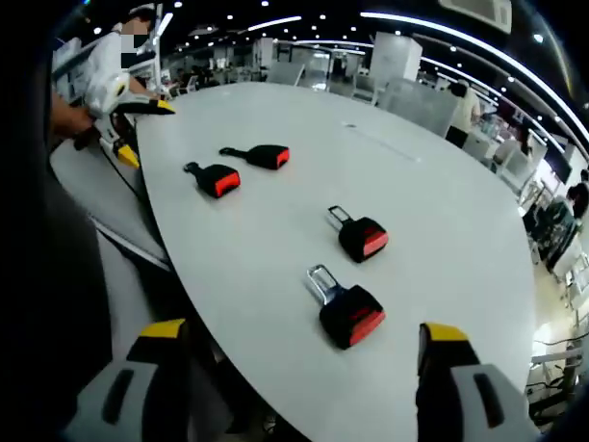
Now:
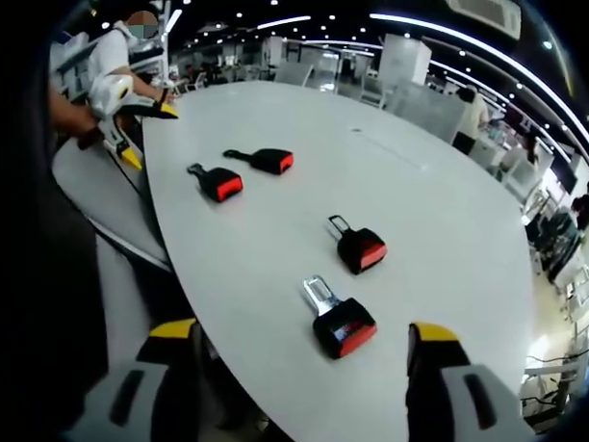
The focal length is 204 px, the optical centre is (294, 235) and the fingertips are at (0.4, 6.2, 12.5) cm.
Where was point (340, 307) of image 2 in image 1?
[345, 295]
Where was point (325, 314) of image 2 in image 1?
[331, 303]
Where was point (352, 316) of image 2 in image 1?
[359, 303]
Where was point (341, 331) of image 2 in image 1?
[349, 319]
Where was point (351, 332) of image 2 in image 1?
[359, 320]
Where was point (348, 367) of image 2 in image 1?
[357, 357]
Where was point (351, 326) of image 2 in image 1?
[359, 314]
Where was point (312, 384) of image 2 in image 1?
[322, 376]
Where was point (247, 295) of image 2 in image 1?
[251, 288]
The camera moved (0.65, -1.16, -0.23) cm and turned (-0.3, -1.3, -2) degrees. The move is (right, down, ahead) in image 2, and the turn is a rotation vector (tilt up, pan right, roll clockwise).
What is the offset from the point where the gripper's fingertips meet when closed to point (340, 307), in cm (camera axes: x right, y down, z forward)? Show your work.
Match in image 1: (345, 295)
Lens distortion: too large to triangulate
Depth ≈ 18.3 cm
Right of the camera ≈ 4.4 cm
Down from the camera ≈ 6.9 cm
From the fingertips = (right, down, depth) − fingertips = (4.4, 6.9, 18.3) − (0.4, 6.2, 12.5) = (4.0, 0.7, 5.8) cm
Between the fingers? no
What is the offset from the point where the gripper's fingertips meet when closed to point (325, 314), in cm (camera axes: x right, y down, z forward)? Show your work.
Match in image 1: (331, 303)
Lens distortion: too large to triangulate
Depth ≈ 18.0 cm
Right of the camera ≈ 3.0 cm
Down from the camera ≈ 7.4 cm
From the fingertips = (right, down, depth) − fingertips = (3.0, 7.4, 18.0) − (0.4, 6.2, 12.5) = (2.6, 1.2, 5.5) cm
Between the fingers? no
